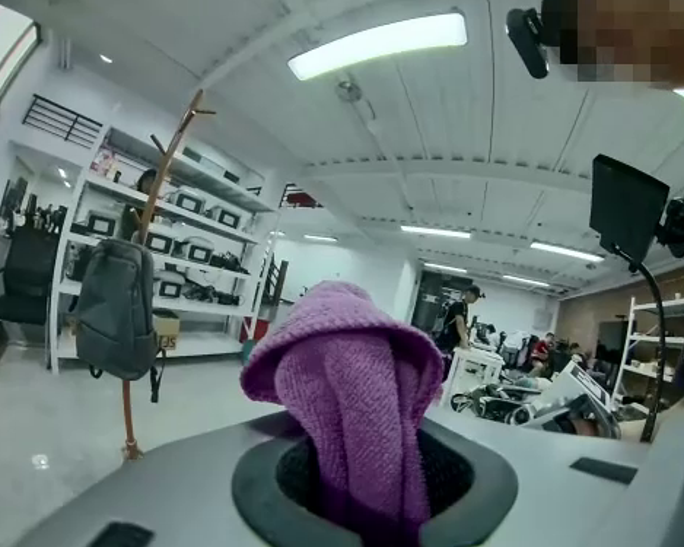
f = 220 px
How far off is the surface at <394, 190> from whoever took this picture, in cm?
333 centimetres

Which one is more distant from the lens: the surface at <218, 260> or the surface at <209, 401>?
the surface at <218, 260>

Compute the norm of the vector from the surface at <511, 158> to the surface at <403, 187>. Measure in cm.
148 centimetres

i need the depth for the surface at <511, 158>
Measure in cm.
176 centimetres

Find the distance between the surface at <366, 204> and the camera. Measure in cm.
418 centimetres

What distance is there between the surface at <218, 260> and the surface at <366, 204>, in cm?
289 centimetres

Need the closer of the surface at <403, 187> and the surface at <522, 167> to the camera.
the surface at <522, 167>

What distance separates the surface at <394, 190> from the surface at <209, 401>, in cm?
353 centimetres

